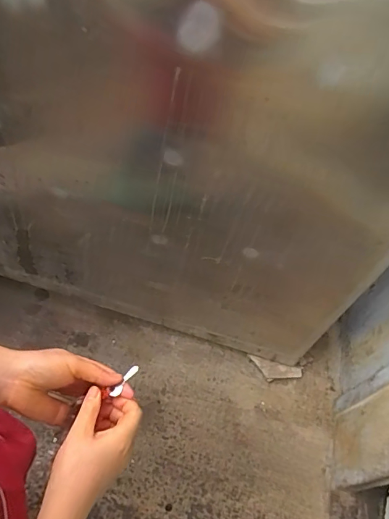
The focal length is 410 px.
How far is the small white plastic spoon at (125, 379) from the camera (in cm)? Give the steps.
Edges: (138, 366), (111, 397)
True size across the view ~ 4.2 cm
Apparent size = sqrt((138 - 111)**2 + (397 - 366)**2) = 41 px
Depth = focal length * true size / apparent size = 410 * 4.2 / 41 = 42.0 cm
